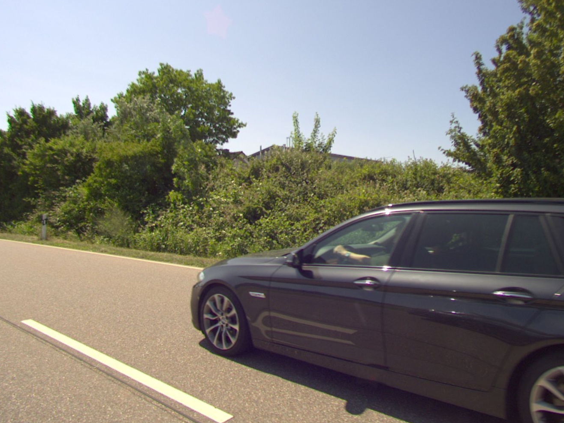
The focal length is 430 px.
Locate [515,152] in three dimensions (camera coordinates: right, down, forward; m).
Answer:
(5.06, -1.23, 9.11)

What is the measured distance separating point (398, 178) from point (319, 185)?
2668mm

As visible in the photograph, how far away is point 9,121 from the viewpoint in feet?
94.8

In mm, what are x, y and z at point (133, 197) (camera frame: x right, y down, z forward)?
(-6480, -627, 18814)

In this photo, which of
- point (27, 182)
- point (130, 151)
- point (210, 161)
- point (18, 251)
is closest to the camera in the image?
point (18, 251)

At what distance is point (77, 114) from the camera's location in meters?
34.9

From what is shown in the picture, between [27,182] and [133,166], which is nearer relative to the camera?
[133,166]

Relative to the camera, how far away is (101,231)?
1756 centimetres

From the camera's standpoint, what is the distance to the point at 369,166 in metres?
16.4

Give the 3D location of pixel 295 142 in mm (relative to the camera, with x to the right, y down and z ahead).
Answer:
(747, -3580, 22637)

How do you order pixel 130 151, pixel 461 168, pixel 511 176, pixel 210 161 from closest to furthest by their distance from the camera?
1. pixel 511 176
2. pixel 461 168
3. pixel 130 151
4. pixel 210 161

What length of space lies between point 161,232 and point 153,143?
4990 millimetres

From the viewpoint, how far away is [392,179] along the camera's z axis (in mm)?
13804

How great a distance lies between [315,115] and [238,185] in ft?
24.8

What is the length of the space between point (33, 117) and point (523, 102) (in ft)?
100

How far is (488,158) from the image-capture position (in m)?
9.83

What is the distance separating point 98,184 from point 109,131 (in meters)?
11.0

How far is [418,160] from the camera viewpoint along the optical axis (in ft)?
49.2

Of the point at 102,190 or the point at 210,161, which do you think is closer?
the point at 102,190

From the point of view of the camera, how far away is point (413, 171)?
13966mm

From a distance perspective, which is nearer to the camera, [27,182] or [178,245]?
[178,245]

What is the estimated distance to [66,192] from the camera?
21949 millimetres

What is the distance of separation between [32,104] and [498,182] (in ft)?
98.3
